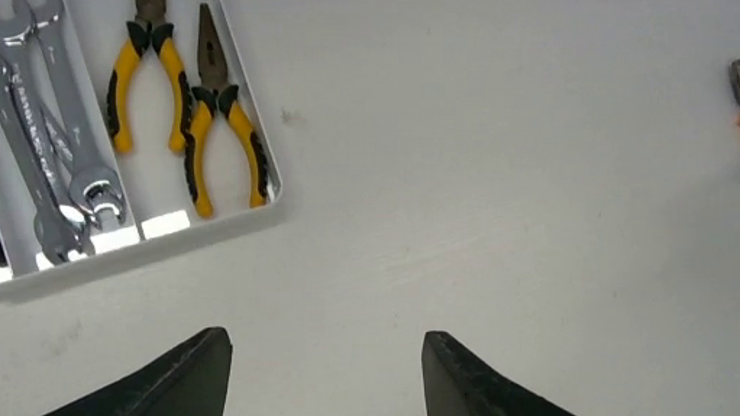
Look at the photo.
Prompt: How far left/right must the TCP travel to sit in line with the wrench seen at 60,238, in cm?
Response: 18.8cm to the left

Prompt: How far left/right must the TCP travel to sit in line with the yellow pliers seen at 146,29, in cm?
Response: 14.0cm to the left

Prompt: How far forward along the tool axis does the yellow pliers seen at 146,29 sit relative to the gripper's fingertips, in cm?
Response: 31.2cm

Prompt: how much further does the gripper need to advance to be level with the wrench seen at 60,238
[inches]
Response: 7.0in

